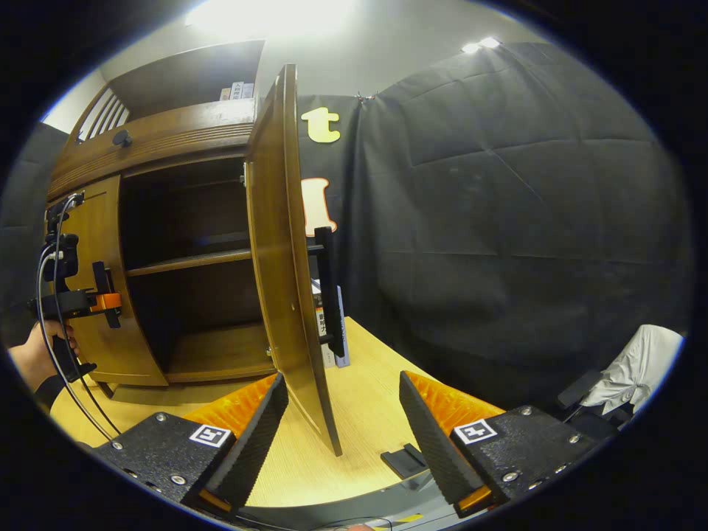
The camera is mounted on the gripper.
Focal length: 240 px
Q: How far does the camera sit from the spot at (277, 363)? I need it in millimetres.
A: approximately 429 millimeters
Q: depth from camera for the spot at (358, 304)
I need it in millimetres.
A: approximately 1205 millimeters
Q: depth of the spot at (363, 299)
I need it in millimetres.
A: approximately 1167 millimeters
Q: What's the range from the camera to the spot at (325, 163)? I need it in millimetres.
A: approximately 1146 millimeters
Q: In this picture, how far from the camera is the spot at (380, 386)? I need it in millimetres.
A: approximately 508 millimeters
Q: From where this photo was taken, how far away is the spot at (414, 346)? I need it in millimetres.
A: approximately 884 millimeters
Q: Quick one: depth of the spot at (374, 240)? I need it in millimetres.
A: approximately 1070 millimeters
